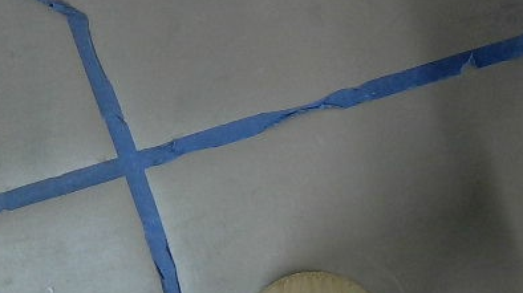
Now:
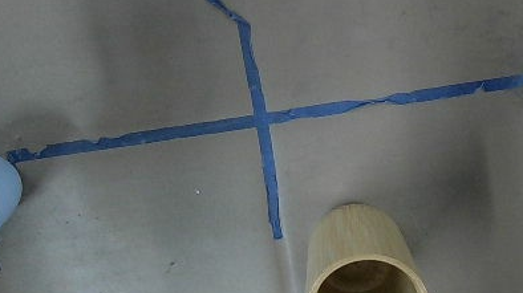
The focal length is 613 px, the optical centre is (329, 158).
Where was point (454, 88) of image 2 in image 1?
[427, 69]
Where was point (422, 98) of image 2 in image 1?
[379, 93]
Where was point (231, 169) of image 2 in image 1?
[97, 247]
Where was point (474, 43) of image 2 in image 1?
out of view
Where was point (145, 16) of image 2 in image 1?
out of view
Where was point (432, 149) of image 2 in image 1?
[407, 170]
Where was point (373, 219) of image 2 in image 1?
out of view
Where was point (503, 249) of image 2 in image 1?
out of view
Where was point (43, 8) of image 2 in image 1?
out of view
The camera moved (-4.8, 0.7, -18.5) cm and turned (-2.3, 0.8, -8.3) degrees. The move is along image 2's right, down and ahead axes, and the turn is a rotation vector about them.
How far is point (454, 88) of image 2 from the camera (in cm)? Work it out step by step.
Same point in image 1: (427, 69)
Lens distortion: small
Without the rotation = (427, 69) rotated by (2.3, -0.8, 8.3) degrees = (432, 59)
Parallax in y = 59 - 88 = -29 px
Pixels from centre = 59 - 158 = -99 px
Depth = (focal length · move down - pixels from centre · move ahead) / parallax = (613 · 0.7 - (-99) · (-18.5)) / (-29) = (429.1 - 1831.5) / (-29) = -1402.4 / (-29) = 48.4 cm
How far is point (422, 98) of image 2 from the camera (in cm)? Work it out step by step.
Same point in image 1: (379, 93)
Lens distortion: small
Without the rotation = (379, 93) rotated by (2.3, -0.8, 8.3) degrees = (381, 75)
Parallax in x = 381 - 422 = -41 px
Pixels from centre = 381 - 329 = 52 px
Depth = (focal length · move right - pixels from centre · move ahead) / parallax = (613 · (-4.8) - 52 · (-18.5)) / (-41) = (-2942.4 - (-962)) / (-41) = -1980.4 / (-41) = 48.3 cm
